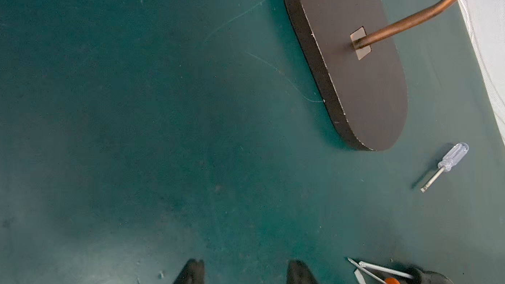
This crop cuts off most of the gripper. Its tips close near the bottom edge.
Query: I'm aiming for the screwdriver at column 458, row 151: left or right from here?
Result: right
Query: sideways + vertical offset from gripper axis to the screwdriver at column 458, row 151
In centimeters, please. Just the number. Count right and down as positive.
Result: (32.2, 9.4)
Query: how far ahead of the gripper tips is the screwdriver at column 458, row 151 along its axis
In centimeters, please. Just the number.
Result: 25.8
